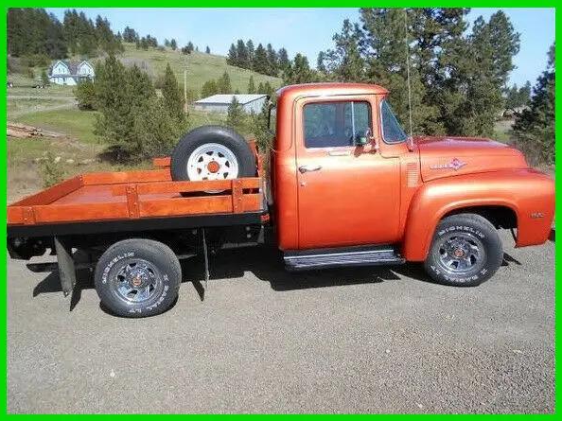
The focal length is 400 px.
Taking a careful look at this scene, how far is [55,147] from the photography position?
75.4 ft

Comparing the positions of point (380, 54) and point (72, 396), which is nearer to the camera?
point (72, 396)

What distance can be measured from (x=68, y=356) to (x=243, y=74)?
127 ft

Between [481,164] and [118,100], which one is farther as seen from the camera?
[118,100]

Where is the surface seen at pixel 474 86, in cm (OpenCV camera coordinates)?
(1110, -711, 2315)

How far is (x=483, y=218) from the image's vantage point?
14.9 ft

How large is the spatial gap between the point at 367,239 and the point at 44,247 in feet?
11.3

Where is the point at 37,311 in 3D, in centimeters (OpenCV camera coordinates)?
(-262, 109, 433)

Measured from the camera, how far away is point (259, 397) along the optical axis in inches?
118

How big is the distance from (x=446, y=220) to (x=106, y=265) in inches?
143

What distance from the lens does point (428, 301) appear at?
4.28m

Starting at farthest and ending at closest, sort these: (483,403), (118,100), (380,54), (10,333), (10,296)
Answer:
(118,100) > (380,54) > (10,296) > (10,333) > (483,403)

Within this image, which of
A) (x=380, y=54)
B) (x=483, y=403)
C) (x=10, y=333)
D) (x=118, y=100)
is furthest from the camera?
(x=118, y=100)

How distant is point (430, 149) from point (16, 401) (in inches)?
176

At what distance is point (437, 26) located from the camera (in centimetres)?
2473

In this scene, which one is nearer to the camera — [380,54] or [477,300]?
[477,300]

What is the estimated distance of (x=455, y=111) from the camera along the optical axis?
909 inches

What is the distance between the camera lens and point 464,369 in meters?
3.22

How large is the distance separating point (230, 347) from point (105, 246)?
180 centimetres

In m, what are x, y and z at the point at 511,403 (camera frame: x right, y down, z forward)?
(1.64, 1.38, 2.88)

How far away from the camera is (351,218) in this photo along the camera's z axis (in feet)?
14.1

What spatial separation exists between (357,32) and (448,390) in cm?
1513

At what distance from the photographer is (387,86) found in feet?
45.8
